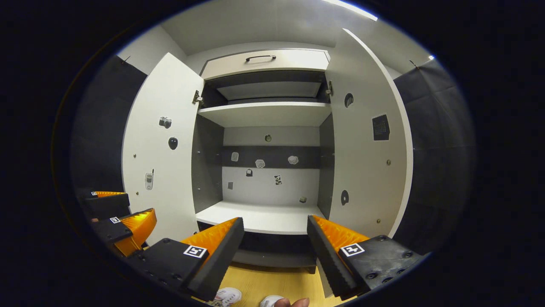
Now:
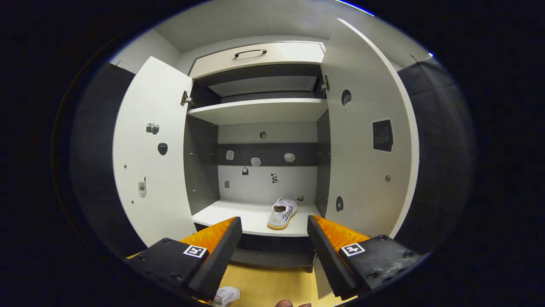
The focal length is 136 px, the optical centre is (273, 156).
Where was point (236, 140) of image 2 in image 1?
[241, 143]
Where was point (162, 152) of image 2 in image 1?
[172, 147]
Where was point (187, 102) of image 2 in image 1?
[198, 101]
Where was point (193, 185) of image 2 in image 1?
[199, 183]
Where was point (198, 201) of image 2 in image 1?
[201, 200]
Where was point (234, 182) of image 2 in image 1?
[238, 184]
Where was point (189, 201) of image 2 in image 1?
[194, 198]
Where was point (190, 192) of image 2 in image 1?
[195, 190]
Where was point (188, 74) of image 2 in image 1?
[200, 74]
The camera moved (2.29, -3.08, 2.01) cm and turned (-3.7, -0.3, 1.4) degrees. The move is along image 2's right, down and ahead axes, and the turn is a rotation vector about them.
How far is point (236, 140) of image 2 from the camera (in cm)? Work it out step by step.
Same point in image 1: (241, 143)
Lens distortion: small
Without the rotation = (241, 143) rotated by (3.7, 0.3, -1.4) degrees = (241, 135)
Shift in x = 241 - 236 = 5 px, too small to triangulate
Depth by eye ≈ 67.3 cm
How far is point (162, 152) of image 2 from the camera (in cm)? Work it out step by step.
Same point in image 1: (172, 147)
Lens distortion: too large to triangulate
Depth by eye ≈ 29.1 cm
